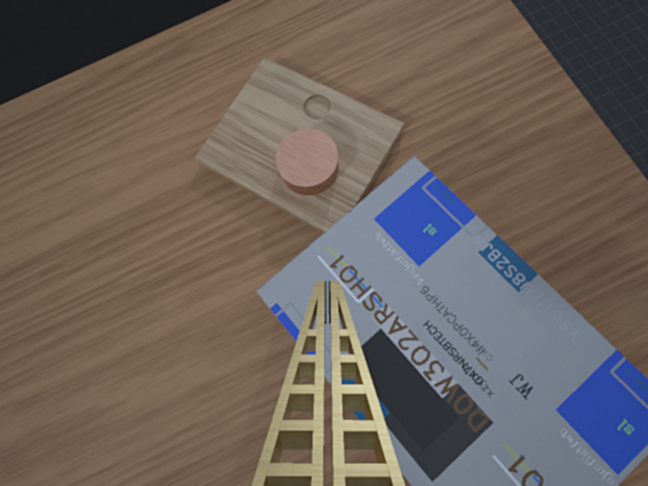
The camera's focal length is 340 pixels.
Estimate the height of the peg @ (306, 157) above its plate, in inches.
0.8

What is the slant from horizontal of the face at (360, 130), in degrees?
0

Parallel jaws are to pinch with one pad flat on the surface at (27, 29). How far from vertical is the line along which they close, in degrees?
90

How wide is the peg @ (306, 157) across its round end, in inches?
1.9

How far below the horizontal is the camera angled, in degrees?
77

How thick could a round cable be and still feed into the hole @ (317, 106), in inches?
1.0

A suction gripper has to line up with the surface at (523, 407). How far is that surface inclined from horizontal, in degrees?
0

